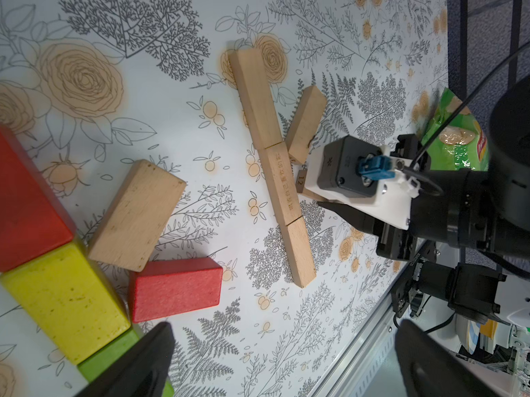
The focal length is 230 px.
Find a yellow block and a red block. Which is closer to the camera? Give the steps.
Yellow block: pixel (59, 285), depth ~ 11.7 cm
Red block: pixel (174, 287), depth ~ 15.4 cm
Comparison: 11.7 < 15.4
Closer: yellow block
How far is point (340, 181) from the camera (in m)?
0.15
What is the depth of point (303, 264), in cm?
25.2
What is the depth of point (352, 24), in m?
0.28
